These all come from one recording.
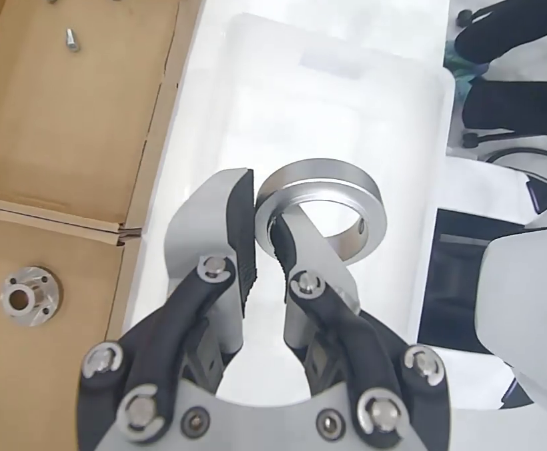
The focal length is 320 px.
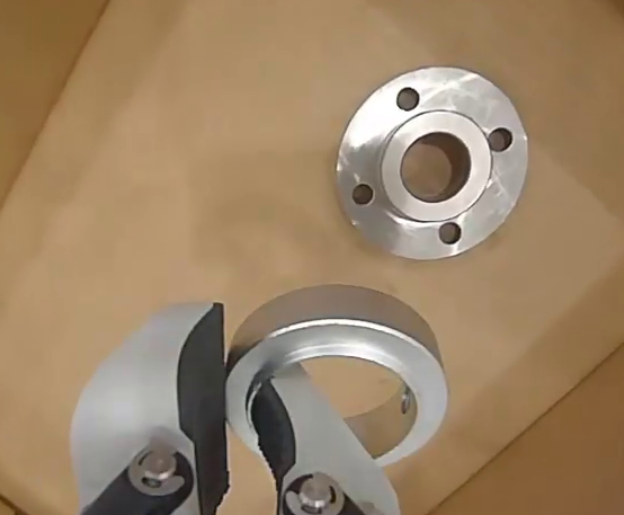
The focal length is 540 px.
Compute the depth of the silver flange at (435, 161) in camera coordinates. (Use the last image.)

About 18.1 centimeters.

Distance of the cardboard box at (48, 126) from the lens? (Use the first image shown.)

About 30.1 centimeters.

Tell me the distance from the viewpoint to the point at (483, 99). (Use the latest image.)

About 17.2 centimeters.

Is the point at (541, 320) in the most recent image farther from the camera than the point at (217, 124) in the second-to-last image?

No.

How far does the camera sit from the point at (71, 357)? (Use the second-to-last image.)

About 30.2 centimeters.

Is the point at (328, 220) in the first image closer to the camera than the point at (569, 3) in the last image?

No.

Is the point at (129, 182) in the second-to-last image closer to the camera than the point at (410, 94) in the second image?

No.

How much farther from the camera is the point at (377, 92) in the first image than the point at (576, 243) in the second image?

17.2 centimeters.

